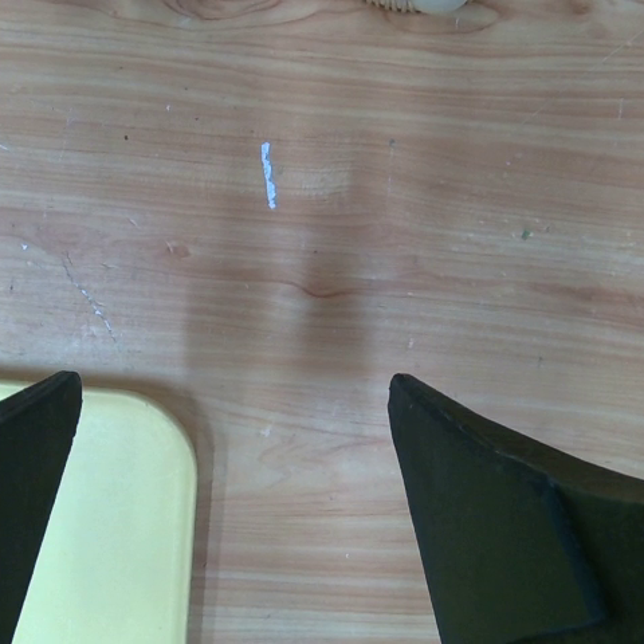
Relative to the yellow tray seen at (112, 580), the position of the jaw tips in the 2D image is higher.
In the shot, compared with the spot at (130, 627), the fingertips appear higher.
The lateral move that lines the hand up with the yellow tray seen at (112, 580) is 5.7 cm to the left.
